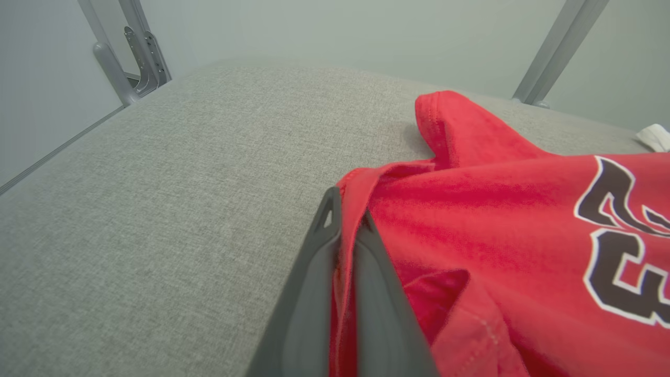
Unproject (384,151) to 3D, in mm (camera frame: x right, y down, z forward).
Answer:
(39, -22, 197)

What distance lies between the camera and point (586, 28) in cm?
44.7

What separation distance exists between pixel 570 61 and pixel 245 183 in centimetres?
66.8

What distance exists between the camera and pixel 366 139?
207 mm

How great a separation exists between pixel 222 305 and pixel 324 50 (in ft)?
1.996

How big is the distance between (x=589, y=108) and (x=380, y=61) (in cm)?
47.2

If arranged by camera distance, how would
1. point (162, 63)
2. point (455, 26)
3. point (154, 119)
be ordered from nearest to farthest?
point (154, 119), point (455, 26), point (162, 63)

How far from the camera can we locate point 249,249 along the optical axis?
13.9 cm

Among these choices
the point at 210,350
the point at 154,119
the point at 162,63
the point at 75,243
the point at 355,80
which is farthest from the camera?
the point at 162,63

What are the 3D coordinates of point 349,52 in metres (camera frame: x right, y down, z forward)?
(0.036, -0.297, 0.590)

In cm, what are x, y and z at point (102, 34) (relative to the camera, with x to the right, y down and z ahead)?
(-56.4, -35.5, 59.2)

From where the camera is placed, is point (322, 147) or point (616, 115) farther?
point (616, 115)

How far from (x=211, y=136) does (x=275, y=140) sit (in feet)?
0.173

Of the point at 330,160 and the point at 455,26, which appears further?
the point at 455,26

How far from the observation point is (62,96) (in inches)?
21.64

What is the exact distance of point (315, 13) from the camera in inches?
21.94

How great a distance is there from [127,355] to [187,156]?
0.126 metres

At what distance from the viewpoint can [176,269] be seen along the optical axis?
13.1cm

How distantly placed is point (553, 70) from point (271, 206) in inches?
25.53

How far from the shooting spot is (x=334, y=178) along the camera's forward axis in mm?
176

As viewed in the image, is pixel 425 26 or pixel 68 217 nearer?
pixel 68 217

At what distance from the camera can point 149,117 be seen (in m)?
0.231

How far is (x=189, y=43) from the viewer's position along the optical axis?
68.9cm
